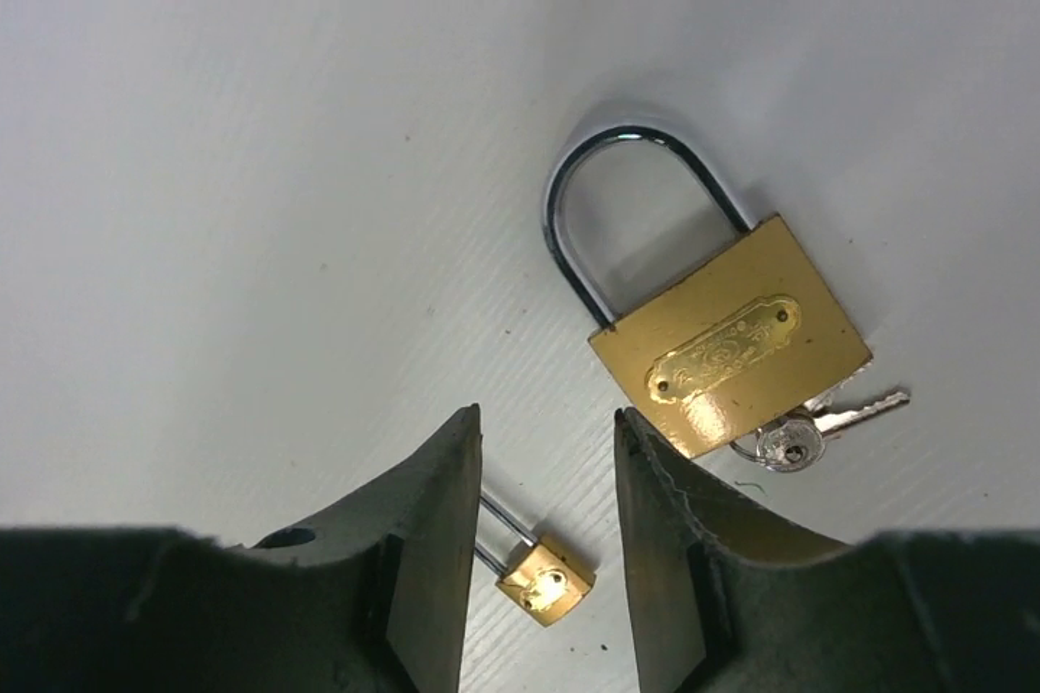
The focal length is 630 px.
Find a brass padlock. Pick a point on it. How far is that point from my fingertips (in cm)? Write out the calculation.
Where the fingertips would meet: at (546, 419), depth ≈ 15.0 cm
Brass padlock: at (737, 347), depth ≈ 17.7 cm
Ahead = object depth − fingertip depth = 17.7 − 15.0 = 2.7 cm
Right of the fingertips ≈ 5.4 cm
Down from the fingertips ≈ -1.7 cm
Straight-line distance = √(ahead² + right² + down²) = √(2.7² + 5.4² + (-1.7)²) = 6.3 cm
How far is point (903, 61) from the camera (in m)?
0.162
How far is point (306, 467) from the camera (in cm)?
25.6
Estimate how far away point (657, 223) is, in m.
0.191
